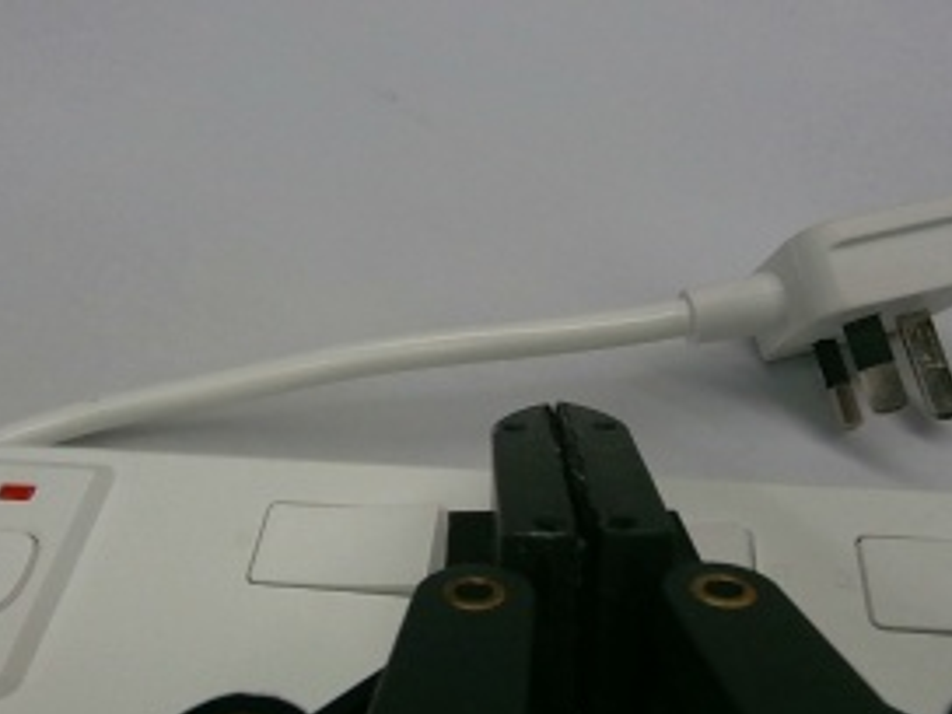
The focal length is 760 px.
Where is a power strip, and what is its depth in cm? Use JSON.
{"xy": [117, 586], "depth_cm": 11.3}
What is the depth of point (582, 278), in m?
0.175
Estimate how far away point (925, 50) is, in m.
0.217
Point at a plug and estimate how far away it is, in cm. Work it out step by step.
Pixel: (859, 281)
Edges: (829, 221), (869, 403)
Size in pixels = sqrt((869 - 829)**2 + (403 - 221)**2) = 186 px
Physical size ~ 3.3 cm
Depth = focal length * physical size / size in pixels = 760 * 3.3 / 186 = 13.5 cm
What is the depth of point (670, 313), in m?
0.138
